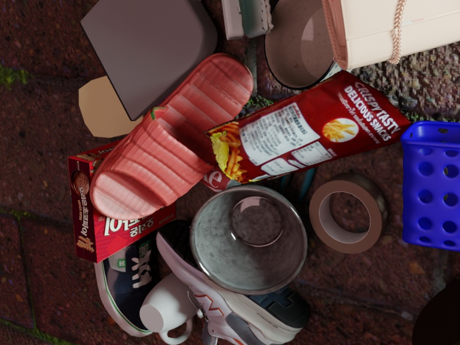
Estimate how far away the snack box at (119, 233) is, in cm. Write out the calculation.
Edge pixels: (79, 257), (173, 203)
True span parallel to the image plane ~ 14.5 cm
Apparent span = sqrt((173 - 79)**2 + (257 - 203)**2) = 108 px
Focal length ~ 540 px
Distance from the camera = focal length * true span / apparent span = 540 * 14.5 / 108 = 72.5 cm
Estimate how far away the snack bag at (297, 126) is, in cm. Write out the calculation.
Edge pixels: (215, 158), (388, 100)
True span parallel to the image plane ~ 20.3 cm
Apparent span = sqrt((388 - 215)**2 + (158 - 100)**2) = 182 px
Distance from the camera = focal length * true span / apparent span = 540 * 20.3 / 182 = 60.2 cm
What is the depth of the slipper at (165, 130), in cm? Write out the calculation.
Edge pixels: (248, 70), (104, 216)
True span parallel to the image plane ~ 24.5 cm
Apparent span = sqrt((248 - 104)**2 + (216 - 70)**2) = 205 px
Distance from the camera = focal length * true span / apparent span = 540 * 24.5 / 205 = 64.5 cm
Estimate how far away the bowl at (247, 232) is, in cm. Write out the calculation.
Edge pixels: (189, 238), (307, 238)
True span parallel to the image plane ~ 15.0 cm
Apparent span = 307 - 189 = 118 px
Distance from the camera = focal length * true span / apparent span = 540 * 15.0 / 118 = 68.6 cm
